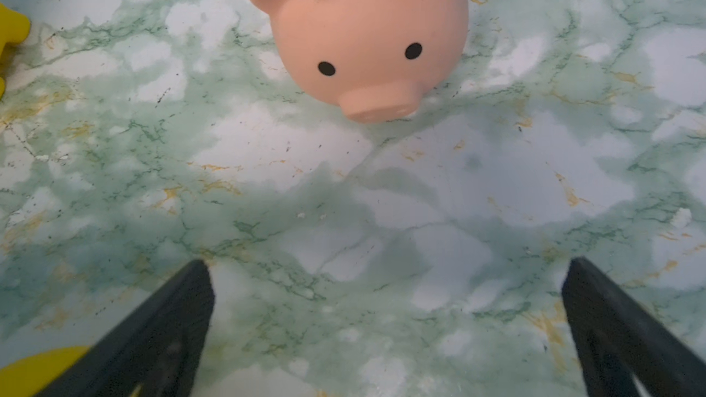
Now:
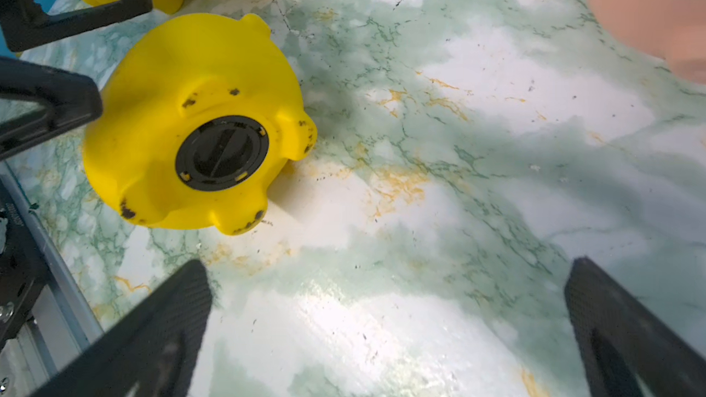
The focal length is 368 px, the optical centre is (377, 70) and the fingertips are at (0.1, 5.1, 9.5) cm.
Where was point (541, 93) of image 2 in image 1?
[296, 150]
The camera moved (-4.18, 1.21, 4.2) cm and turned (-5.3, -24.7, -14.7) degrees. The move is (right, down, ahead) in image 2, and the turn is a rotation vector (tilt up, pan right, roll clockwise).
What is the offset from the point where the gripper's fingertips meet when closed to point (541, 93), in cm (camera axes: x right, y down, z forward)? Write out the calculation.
In image 1: (296, 150)
Lens distortion: small
Without the rotation = (296, 150) rotated by (5.3, 24.7, 14.7) degrees = (442, 112)
Disparity in x = 442 - 541 = -99 px
Pixels from centre = 442 - 377 = 65 px
Depth = (focal length × move right - pixels from centre × move ahead) / disparity = (368 × (-4.18) - 65 × 4.2) / (-99) = (-1538.24 - 273) / (-99) = -1811.24 / (-99) = 18.3 cm
Right of the camera = (x - centre x) × depth / focal length = (541 - 377) × 18.3 / 368 = 8.2 cm
Down from the camera = (y - centre y) × depth / focal length = (93 - 70) × 18.3 / 368 = 1.1 cm
Offset = (right, down, depth) - fingertips = (8.2, 1.1, 18.3) - (0.1, 5.1, 9.5) = (8.1, -4.0, 8.8) cm
Would the fingertips close on that exact spot? no
